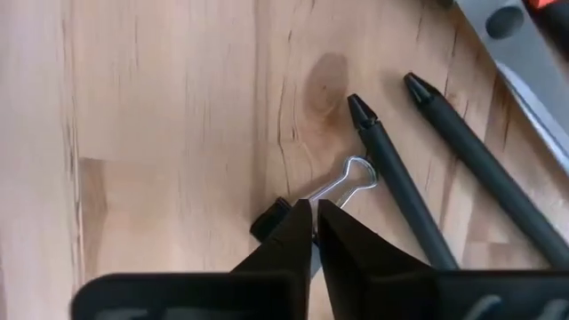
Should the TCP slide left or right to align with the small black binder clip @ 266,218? left
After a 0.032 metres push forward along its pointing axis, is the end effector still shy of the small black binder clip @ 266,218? no
